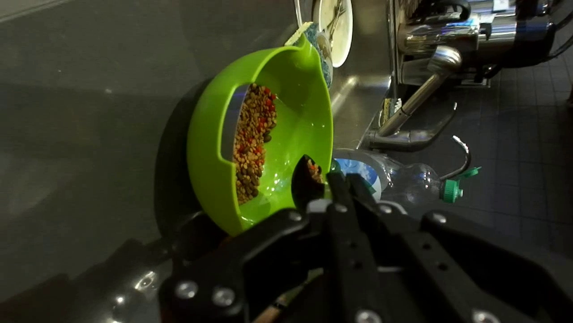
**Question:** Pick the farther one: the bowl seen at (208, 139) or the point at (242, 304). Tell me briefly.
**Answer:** The bowl seen at (208, 139) is more distant.

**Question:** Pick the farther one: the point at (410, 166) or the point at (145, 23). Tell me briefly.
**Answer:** The point at (410, 166) is more distant.

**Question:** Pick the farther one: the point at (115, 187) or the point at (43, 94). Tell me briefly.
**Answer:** The point at (115, 187) is more distant.

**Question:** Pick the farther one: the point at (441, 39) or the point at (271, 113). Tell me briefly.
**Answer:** The point at (441, 39) is more distant.

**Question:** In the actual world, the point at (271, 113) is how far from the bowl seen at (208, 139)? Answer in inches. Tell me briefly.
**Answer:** I get 5.8in.

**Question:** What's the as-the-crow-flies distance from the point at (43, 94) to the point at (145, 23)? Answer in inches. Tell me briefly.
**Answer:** Looks like 3.8in.

